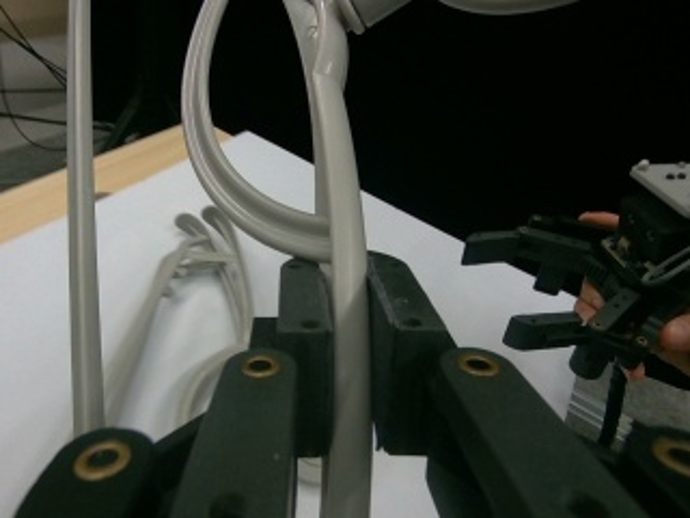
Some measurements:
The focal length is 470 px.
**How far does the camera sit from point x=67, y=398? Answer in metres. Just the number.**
0.320

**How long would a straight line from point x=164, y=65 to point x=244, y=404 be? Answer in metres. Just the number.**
1.415

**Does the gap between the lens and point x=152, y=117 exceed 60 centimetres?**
yes

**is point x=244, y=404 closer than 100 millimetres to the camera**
yes

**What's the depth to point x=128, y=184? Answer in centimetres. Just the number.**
54.7

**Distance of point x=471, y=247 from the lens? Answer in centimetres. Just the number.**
34.5

